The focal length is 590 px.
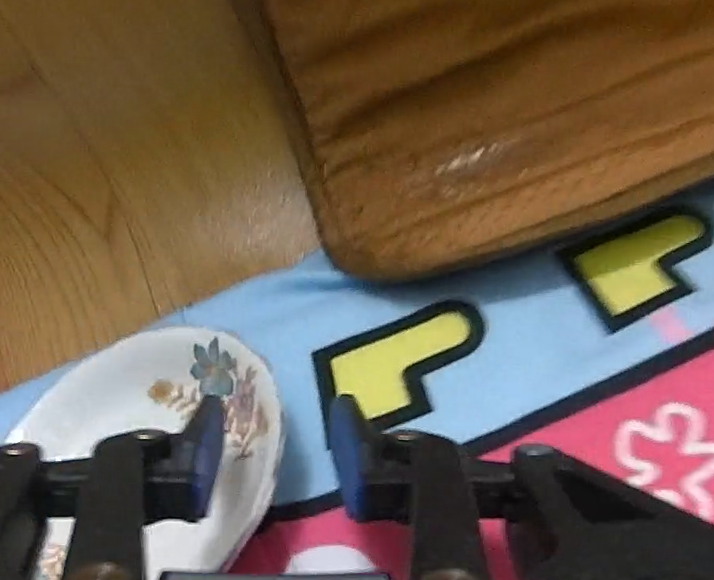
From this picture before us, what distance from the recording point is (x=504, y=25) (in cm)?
23.3

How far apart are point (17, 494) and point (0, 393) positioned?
21.3 cm

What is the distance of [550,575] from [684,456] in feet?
0.280

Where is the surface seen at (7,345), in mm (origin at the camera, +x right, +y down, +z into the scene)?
(-177, 30, 266)

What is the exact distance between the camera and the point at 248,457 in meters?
0.145

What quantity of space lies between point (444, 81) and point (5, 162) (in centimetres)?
20.3

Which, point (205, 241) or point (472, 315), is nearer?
point (472, 315)

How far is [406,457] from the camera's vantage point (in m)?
0.100

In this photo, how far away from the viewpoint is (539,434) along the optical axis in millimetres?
143

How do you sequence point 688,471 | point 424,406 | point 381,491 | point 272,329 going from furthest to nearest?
point 272,329, point 424,406, point 688,471, point 381,491

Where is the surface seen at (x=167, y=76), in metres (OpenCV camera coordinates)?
(-0.081, -0.094, 0.240)

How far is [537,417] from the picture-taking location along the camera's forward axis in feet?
0.480

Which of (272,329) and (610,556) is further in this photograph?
(272,329)

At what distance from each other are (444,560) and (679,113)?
0.191 m

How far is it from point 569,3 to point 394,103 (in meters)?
0.094

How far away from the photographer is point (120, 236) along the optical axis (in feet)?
0.882

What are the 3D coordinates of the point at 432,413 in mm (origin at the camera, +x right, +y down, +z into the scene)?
(21, 33, 160)

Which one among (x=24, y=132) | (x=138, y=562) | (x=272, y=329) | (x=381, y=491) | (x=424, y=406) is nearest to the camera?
(x=138, y=562)

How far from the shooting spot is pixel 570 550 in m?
0.062

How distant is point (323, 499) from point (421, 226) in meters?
0.100

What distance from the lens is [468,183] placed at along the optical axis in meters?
0.214

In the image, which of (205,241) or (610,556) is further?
(205,241)

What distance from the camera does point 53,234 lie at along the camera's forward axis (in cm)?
26.4
